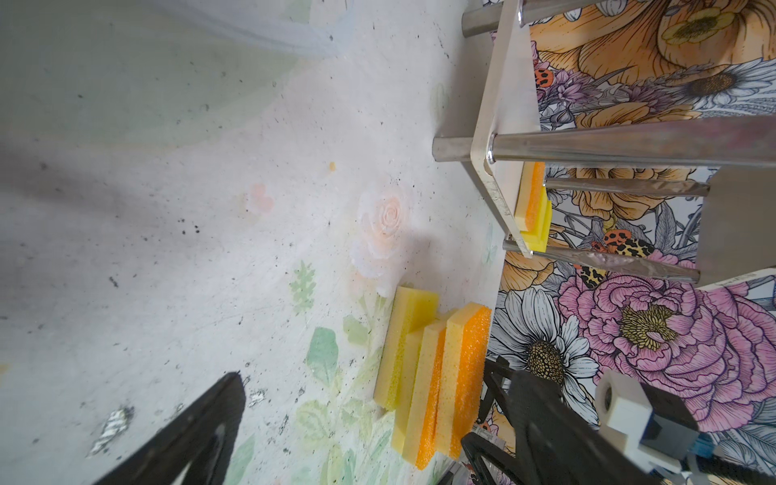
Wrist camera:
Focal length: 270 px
<question>How far is the yellow sponge at pixel [416, 304] from the end of the gripper fingers?</question>
<answer>0.195 m</answer>
